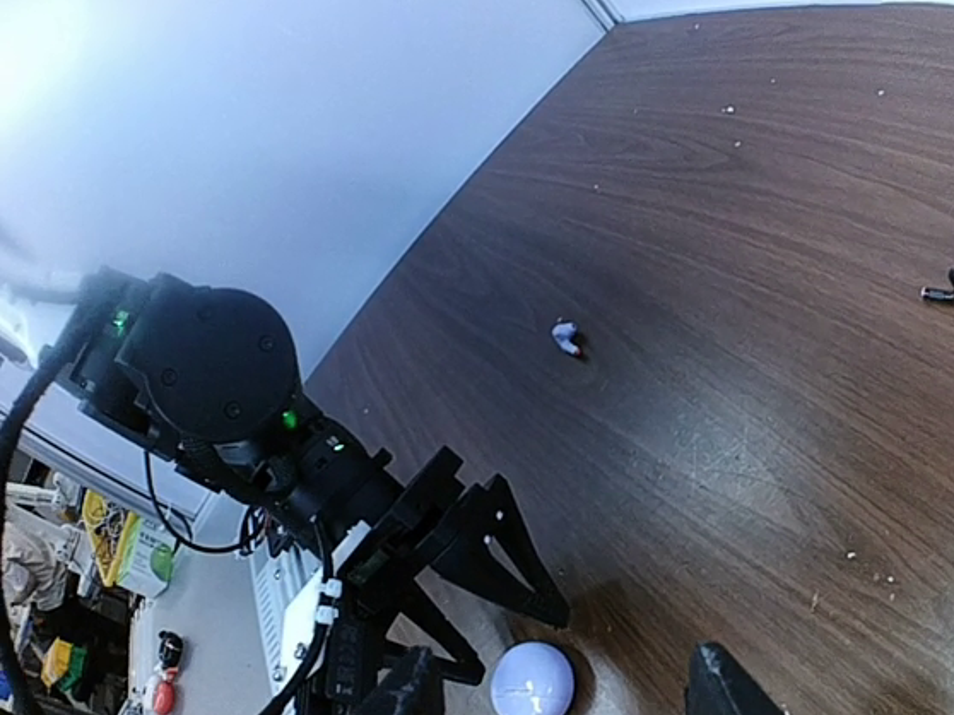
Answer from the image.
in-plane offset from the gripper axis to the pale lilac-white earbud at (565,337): right by 4 mm and down by 61 mm
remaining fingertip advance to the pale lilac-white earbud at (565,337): 327 mm
